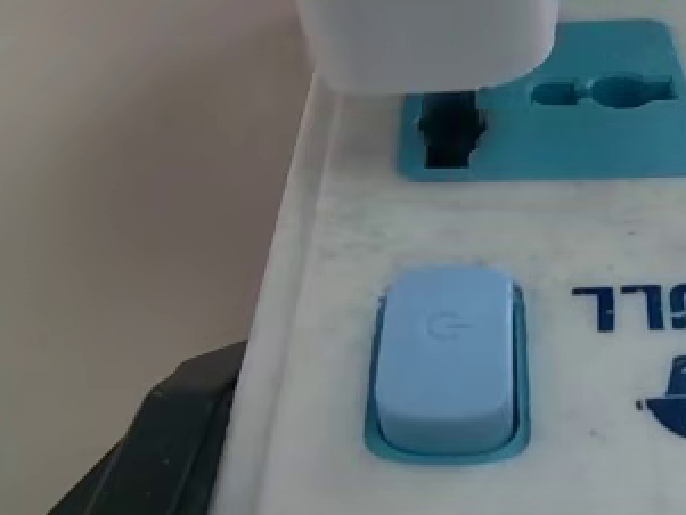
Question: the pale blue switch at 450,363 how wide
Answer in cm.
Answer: Something like 1.1 centimetres.

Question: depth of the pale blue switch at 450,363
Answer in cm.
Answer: 7.2 centimetres, roughly.

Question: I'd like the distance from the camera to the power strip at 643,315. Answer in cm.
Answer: Around 7.9 centimetres.

